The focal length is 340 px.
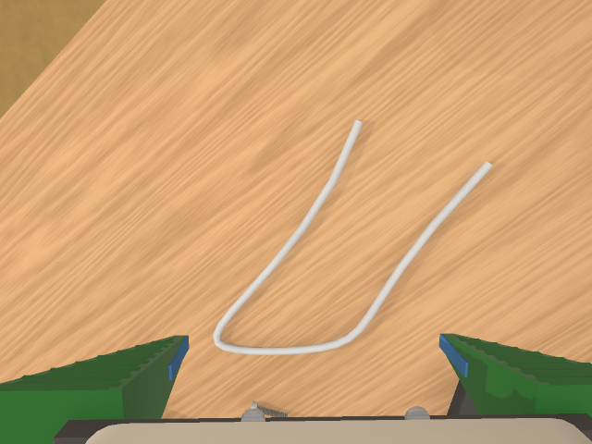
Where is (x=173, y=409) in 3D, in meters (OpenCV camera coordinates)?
(-0.101, 0.154, 0.283)

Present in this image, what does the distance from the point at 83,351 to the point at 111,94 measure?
8.10 inches

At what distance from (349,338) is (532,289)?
0.425ft

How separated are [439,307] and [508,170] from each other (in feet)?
0.338

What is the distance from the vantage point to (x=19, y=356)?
29.2 cm

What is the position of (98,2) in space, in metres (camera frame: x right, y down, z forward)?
(-0.631, -0.702, 1.100)

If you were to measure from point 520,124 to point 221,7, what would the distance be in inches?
8.23

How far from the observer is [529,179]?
0.736ft

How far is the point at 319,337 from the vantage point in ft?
0.847

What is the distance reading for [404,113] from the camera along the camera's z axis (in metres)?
0.227

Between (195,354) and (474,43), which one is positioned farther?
(195,354)

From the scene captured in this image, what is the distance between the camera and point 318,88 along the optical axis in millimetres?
230

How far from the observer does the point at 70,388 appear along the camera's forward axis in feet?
0.247

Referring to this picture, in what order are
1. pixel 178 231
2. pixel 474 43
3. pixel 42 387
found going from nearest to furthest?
pixel 42 387, pixel 474 43, pixel 178 231

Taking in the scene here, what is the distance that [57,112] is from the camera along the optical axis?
0.254 metres

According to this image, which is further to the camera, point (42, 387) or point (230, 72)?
point (230, 72)

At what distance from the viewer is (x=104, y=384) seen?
0.251 ft
